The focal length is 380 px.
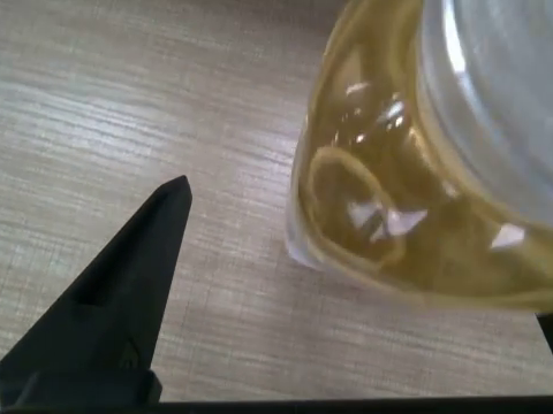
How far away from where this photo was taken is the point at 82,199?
184 millimetres

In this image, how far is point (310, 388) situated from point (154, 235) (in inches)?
4.73

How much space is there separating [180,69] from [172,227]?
11.6 centimetres

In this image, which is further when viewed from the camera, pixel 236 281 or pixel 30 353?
pixel 236 281

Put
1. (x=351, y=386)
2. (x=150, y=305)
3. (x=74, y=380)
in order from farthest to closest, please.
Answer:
1. (x=351, y=386)
2. (x=150, y=305)
3. (x=74, y=380)

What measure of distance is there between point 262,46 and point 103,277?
15.4 centimetres

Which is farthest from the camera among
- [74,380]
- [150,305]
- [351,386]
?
[351,386]

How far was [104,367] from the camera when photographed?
0.072 meters

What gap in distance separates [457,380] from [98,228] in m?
0.190

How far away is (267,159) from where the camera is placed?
0.191 meters

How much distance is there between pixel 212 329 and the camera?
178 mm

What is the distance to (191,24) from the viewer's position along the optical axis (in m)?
0.197

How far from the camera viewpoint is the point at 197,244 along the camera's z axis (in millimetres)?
183

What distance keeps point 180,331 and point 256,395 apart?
46 millimetres

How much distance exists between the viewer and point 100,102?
0.190m

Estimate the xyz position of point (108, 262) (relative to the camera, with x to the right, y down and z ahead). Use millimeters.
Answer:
(-37, 12, 87)

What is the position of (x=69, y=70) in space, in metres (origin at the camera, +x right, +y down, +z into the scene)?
(-0.101, -0.067, 0.192)

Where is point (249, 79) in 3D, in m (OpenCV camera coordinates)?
(-0.013, -0.066, 0.195)

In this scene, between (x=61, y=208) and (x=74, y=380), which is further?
(x=61, y=208)

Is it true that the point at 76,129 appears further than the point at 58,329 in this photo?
Yes

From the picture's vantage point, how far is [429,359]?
18.1 cm

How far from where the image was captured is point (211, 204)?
0.186m

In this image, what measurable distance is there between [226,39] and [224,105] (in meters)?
0.036
